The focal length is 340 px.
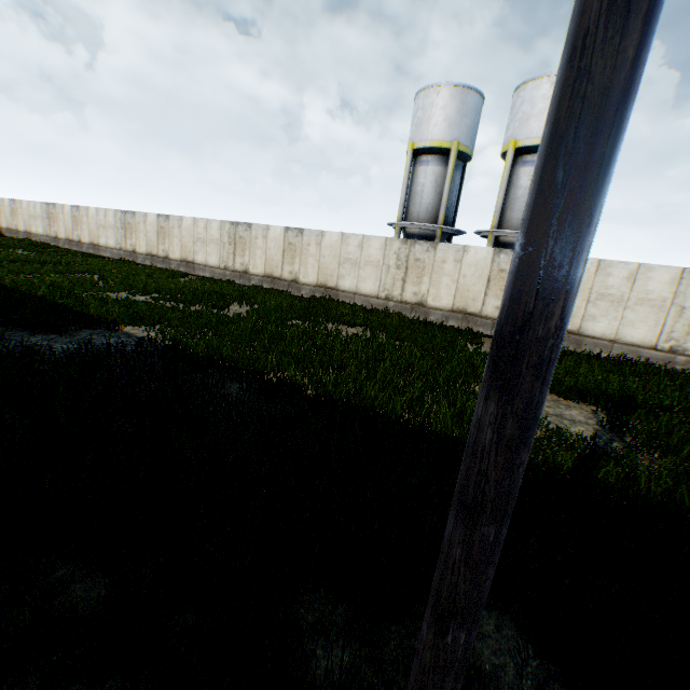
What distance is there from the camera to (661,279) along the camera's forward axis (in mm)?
12180

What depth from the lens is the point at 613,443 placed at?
6387 millimetres

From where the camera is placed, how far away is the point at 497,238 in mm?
20297

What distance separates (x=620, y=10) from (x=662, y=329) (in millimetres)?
15706

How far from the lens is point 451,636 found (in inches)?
55.6

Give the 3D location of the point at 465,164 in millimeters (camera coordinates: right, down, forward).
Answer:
(7660, -11507, 21984)

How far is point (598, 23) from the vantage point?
35.7 inches

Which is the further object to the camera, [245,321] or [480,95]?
[480,95]

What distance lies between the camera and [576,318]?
44.4 feet

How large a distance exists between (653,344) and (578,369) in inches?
209

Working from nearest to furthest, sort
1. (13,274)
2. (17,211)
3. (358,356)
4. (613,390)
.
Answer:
(358,356) < (613,390) < (13,274) < (17,211)

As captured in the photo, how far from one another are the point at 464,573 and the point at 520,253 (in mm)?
1204

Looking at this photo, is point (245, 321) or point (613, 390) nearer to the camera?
point (613, 390)

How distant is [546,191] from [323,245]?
1792cm

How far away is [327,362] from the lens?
26.0ft

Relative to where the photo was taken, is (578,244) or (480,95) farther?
(480,95)

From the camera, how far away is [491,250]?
14547 millimetres

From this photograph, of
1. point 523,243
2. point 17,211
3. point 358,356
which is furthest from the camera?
point 17,211

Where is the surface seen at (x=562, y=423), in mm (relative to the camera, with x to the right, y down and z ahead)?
(4413, 1588, 7008)

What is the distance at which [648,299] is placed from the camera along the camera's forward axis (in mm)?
12430

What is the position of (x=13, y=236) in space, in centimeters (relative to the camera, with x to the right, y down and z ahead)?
(-3024, -988, 3147)

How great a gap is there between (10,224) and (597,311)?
48.8m

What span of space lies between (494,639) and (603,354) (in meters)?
13.9
